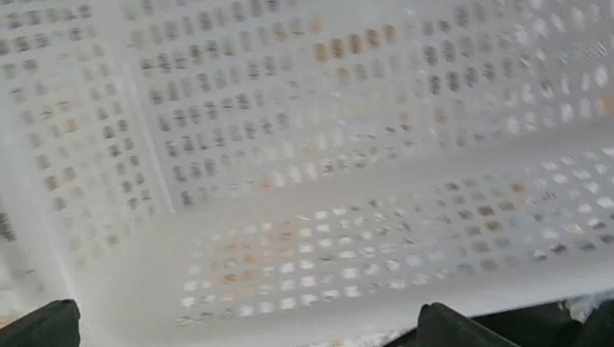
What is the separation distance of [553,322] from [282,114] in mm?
312

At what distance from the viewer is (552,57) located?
13.75 inches

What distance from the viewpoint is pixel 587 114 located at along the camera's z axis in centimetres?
34.9

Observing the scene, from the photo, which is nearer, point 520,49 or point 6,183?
point 6,183

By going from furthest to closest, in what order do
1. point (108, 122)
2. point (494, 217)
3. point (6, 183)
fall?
1. point (108, 122)
2. point (494, 217)
3. point (6, 183)

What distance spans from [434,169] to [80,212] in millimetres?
195

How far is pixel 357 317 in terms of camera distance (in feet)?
0.845

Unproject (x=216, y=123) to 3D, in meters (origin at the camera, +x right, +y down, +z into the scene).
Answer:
(-0.054, -0.029, 0.350)

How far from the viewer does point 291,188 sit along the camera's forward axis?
1.173ft

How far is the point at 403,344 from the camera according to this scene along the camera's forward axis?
0.486 m

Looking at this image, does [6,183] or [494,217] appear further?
[494,217]

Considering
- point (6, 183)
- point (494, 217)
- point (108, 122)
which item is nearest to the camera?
point (6, 183)

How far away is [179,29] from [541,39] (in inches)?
7.88

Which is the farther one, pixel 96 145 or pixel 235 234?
pixel 235 234

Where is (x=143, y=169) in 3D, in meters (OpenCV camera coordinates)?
(-0.096, -0.002, 0.344)

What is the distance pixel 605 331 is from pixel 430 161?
22.3cm

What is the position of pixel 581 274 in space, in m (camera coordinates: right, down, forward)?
(0.112, 0.042, 0.250)

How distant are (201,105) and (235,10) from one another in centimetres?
5.6

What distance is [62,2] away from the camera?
0.984ft

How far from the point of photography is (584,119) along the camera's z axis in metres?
0.350

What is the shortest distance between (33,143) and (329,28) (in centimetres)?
17.0

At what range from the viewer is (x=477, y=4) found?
342mm

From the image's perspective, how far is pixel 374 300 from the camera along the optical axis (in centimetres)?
26.4
